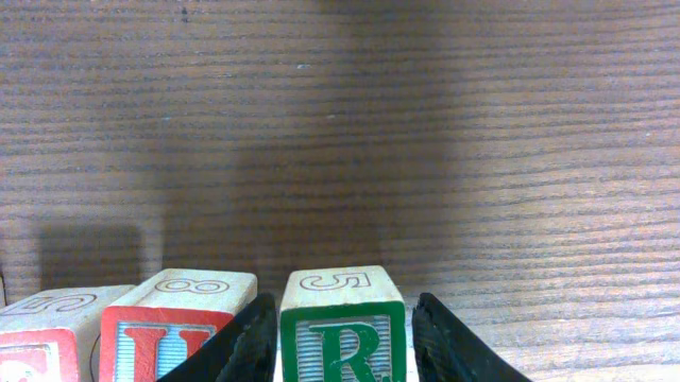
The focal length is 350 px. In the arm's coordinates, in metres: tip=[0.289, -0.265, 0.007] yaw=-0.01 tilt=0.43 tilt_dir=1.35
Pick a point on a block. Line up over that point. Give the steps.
Block: pixel (343, 311)
Going straight down, the gripper lands at: (339, 312)
Offset right in the image ≈ 0.000 m
Offset up in the image ≈ 0.007 m
Image right, in the arm's axes = (cos(yaw), sin(yaw)) = (cos(-0.01), sin(-0.01)) = (1.000, -0.010)
Image up, in the arm's axes = (-sin(yaw), cos(yaw)) = (0.010, 1.000)
Move = offset right × image right + offset up × image up = 0.000 × (1.000, -0.010) + 0.007 × (0.010, 1.000) = (0.000, 0.007) m
New position = tip + move = (0.289, -0.265) + (0.000, 0.007) = (0.289, -0.258) m
Distance to move = √(0.000² + 0.007²) = 0.007 m
Lined up before the move (within 0.02 m)? 0.007 < 0.02, so yes
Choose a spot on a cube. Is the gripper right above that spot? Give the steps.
Cube: pixel (50, 323)
Going straight down, the gripper lands at: (339, 312)
Offset right in the image ≈ -0.068 m
Offset up in the image ≈ 0.002 m
Image right, in the arm's axes = (cos(yaw), sin(yaw)) = (cos(-0.01), sin(-0.01)) = (1.000, -0.010)
Image up, in the arm's axes = (-sin(yaw), cos(yaw)) = (0.010, 1.000)
Move = offset right × image right + offset up × image up = -0.068 × (1.000, -0.010) + 0.002 × (0.010, 1.000) = (-0.068, 0.003) m
New position = tip + move = (0.289, -0.265) + (-0.068, 0.003) = (0.221, -0.262) m
Distance to move = √((-0.068)² + 0.003²) = 0.068 m
Lined up (within 0.02 m)? 0.068 ≥ 0.02, so no
